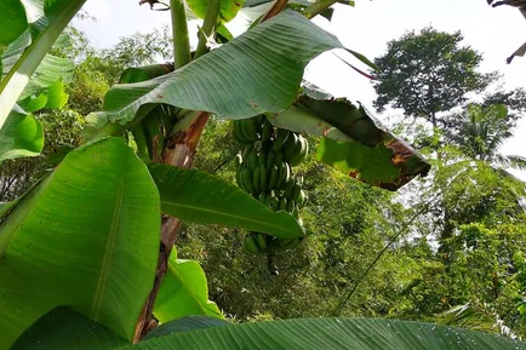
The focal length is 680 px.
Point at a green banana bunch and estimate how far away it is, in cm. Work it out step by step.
Position in the image: (269, 175)
Endpoints: (263, 116), (276, 248)
Span in the image = sqrt((276 - 263)^2 + (248 - 116)^2) = 133 px
True span: about 66.6 cm
Distance = focal length * true span / span in the image = 680 * 66.6 / 133 = 340.5 cm
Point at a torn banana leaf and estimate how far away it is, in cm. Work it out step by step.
Position in the image: (352, 139)
Endpoints: (293, 103), (424, 175)
Span in the image = sqrt((424 - 293)^2 + (175 - 103)^2) = 149 px
True span: about 65.5 cm
Distance = focal length * true span / span in the image = 680 * 65.5 / 149 = 298.9 cm
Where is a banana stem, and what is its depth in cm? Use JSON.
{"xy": [178, 21], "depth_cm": 328.4}
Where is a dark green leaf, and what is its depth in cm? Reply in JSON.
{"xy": [76, 252], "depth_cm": 214.7}
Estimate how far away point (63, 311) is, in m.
2.177
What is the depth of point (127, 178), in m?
2.073
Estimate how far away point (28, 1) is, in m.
2.839
